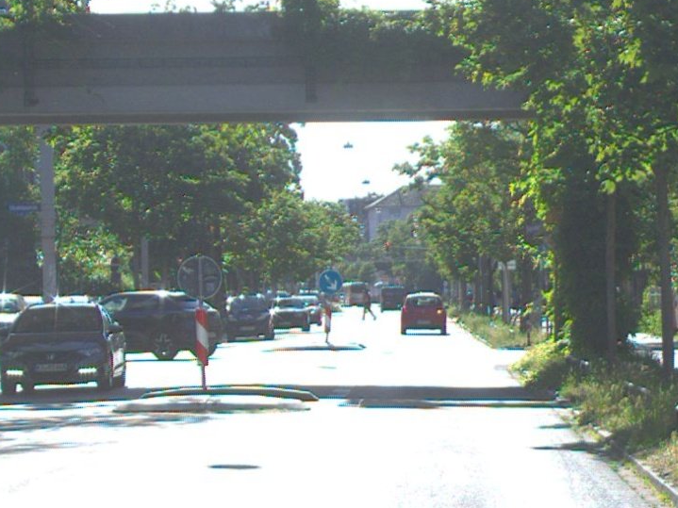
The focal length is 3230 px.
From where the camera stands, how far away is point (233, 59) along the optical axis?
183 ft

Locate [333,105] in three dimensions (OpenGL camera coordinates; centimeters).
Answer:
(-9, 255, -5587)

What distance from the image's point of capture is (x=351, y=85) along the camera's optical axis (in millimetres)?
55867

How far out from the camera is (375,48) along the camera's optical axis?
55.0 meters

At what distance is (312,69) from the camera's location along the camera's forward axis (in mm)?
55882

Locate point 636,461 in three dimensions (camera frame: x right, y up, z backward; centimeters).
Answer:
(278, -191, -2999)

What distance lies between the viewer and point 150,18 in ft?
182

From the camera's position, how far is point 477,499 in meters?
24.4

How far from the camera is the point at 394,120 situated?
59.8 meters

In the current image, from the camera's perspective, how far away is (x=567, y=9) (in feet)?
124

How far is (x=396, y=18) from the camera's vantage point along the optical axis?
5502 centimetres
